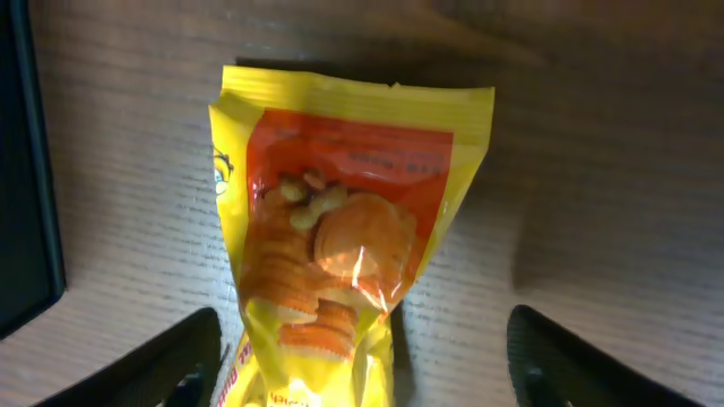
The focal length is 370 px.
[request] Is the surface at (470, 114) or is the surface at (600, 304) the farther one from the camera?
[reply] surface at (600, 304)
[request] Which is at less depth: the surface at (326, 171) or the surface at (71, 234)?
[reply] surface at (326, 171)
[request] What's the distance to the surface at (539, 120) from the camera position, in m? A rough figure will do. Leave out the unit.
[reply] 0.09
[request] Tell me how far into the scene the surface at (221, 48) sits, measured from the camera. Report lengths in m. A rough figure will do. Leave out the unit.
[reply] 0.09
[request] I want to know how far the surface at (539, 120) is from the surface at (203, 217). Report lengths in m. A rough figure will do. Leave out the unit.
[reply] 0.10
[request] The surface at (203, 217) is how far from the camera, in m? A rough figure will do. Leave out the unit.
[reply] 0.11
